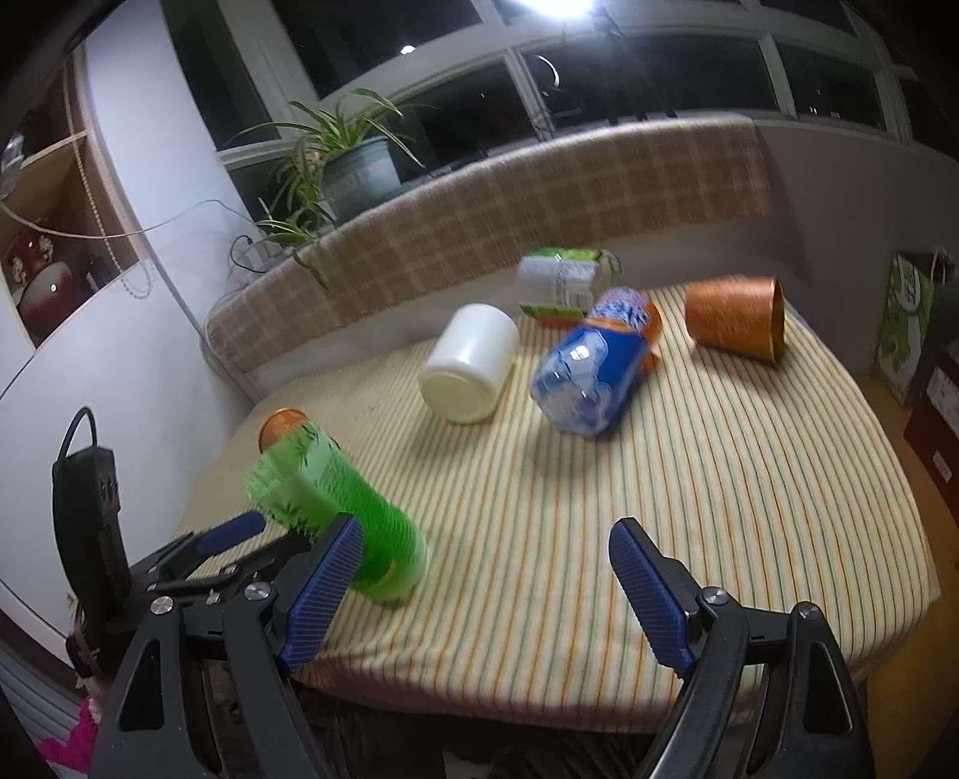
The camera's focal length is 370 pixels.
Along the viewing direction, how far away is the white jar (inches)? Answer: Around 11.7in
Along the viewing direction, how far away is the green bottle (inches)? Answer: Around 6.4in
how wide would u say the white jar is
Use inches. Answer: Around 2.7in
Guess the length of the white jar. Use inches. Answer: Around 4.6in
